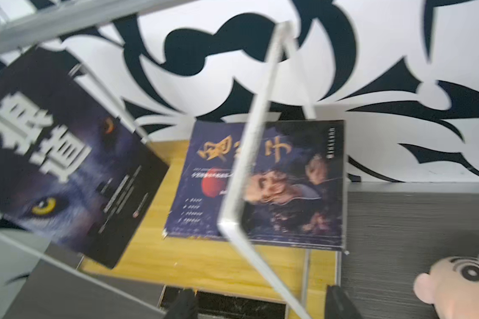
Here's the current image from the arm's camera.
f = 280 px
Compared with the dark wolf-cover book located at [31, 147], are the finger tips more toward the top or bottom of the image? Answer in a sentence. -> The finger tips are closer to the bottom edge than the dark wolf-cover book located at [31, 147].
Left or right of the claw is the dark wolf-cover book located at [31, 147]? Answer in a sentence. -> To grasp the dark wolf-cover book located at [31, 147], the jaws have to slide left.
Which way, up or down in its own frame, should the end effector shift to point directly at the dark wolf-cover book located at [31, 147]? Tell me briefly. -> It's down.
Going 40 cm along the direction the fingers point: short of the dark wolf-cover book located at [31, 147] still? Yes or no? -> No.
